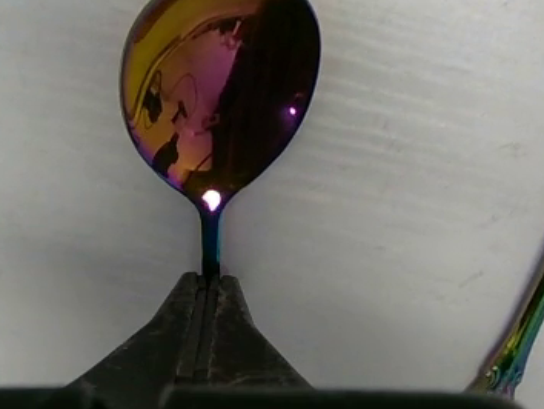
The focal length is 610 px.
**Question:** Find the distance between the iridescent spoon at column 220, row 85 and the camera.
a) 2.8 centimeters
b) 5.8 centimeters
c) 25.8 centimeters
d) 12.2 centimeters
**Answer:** d)

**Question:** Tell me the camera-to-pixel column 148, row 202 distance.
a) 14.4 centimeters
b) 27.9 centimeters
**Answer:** a)

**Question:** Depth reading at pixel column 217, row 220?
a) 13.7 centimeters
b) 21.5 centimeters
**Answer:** a)

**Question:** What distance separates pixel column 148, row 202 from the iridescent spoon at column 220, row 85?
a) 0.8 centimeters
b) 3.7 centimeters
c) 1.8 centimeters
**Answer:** b)

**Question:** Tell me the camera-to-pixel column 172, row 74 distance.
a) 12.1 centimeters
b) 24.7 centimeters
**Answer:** a)

